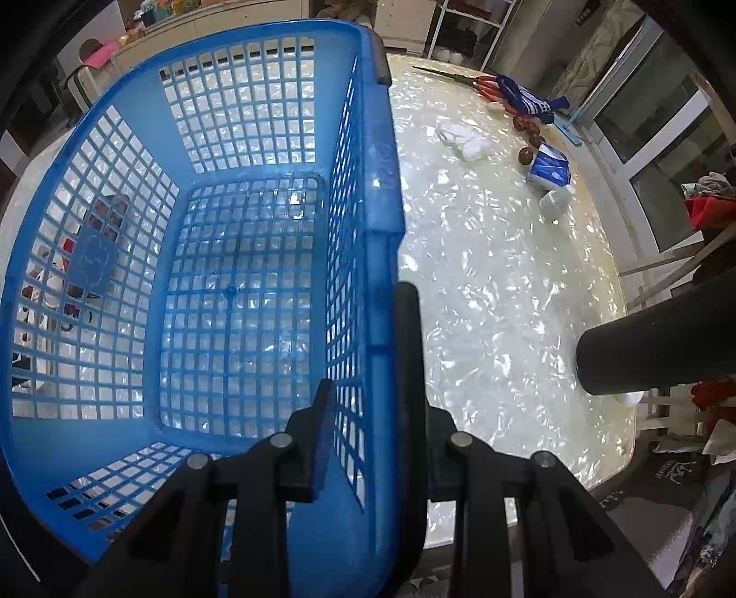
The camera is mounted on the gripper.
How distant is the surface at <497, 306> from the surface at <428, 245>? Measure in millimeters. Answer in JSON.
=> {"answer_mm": 73}
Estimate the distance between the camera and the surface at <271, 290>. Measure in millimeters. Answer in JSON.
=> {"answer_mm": 186}
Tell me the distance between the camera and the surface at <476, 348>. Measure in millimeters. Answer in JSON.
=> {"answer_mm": 197}
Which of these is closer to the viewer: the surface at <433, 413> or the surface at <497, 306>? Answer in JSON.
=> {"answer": "surface at <433, 413>"}
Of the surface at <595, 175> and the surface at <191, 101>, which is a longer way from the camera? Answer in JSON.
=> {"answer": "surface at <595, 175>"}
